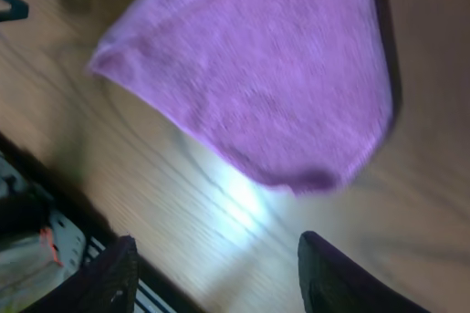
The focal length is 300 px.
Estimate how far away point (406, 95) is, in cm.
19.4
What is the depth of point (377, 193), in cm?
21.1
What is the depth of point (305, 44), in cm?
22.2
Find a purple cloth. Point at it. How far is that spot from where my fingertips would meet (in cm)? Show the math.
Where the fingertips would meet: at (211, 256), depth: about 9.5 cm
Purple cloth: at (269, 85), depth: about 24.0 cm
Ahead = object depth - fingertip depth = 24.0 - 9.5 = 14.5 cm
Right of the fingertips: about 4.7 cm
Down from the fingertips: about -8.5 cm
Total distance = sqrt(ahead^2 + right^2 + down^2) = sqrt(14.5^2 + 4.7^2 + (-8.5)^2) = 17.5 cm
